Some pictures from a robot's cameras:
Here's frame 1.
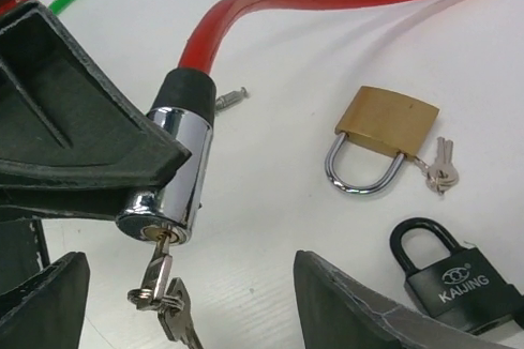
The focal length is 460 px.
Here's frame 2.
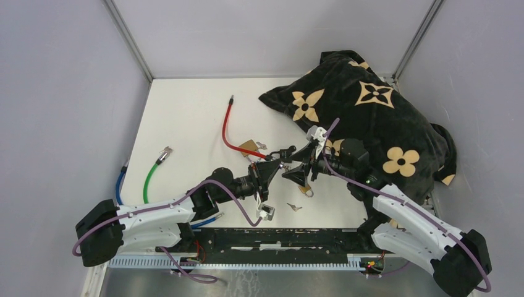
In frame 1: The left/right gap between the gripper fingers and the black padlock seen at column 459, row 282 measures 17cm right.
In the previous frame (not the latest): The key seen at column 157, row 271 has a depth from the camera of 14cm.
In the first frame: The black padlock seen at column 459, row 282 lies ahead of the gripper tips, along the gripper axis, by 7cm.
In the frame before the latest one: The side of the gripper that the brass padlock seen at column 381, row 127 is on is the right.
